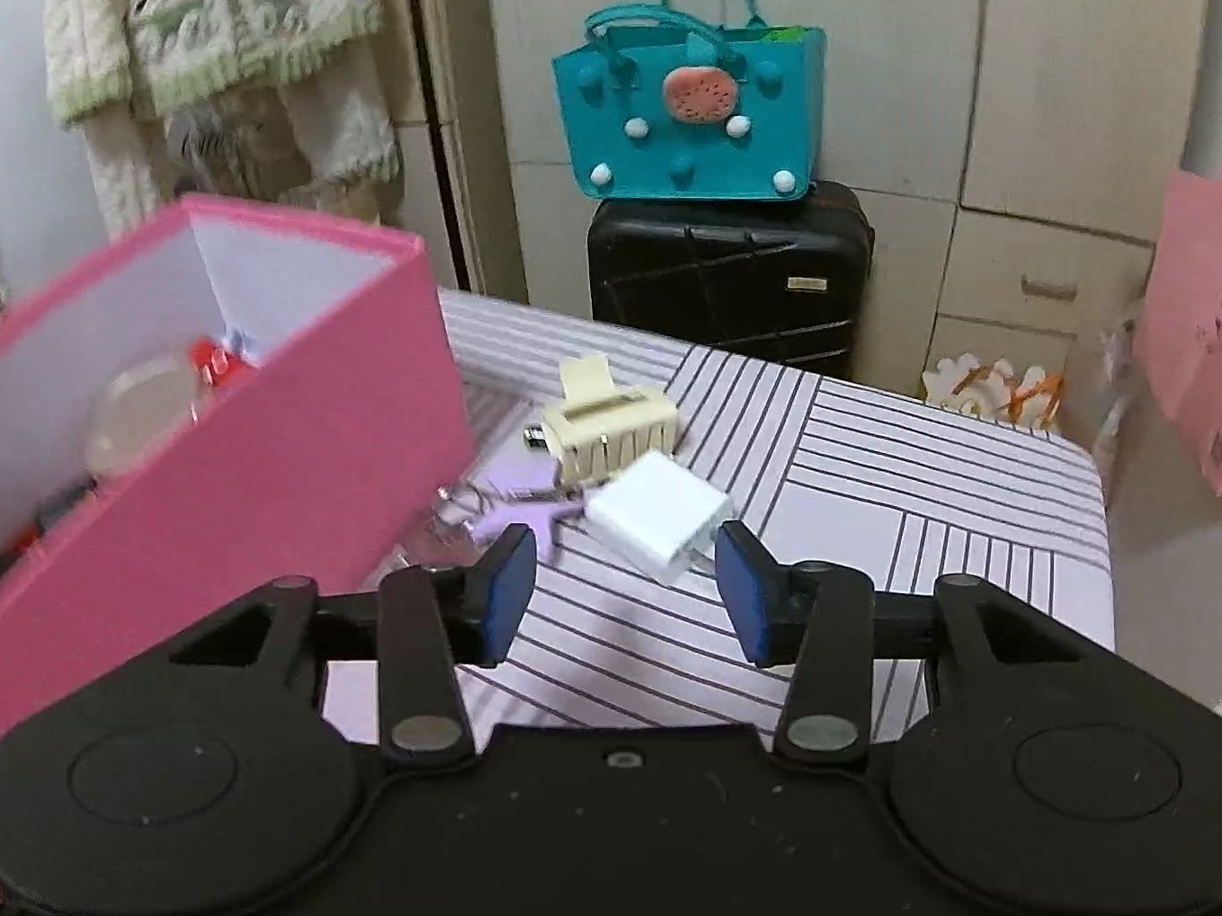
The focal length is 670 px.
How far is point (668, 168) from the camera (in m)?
0.811
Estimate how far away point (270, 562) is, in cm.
20.3
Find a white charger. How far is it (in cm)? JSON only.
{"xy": [658, 514], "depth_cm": 25.3}
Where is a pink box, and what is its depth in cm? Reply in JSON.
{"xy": [314, 462], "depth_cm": 21.4}
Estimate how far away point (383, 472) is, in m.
0.250
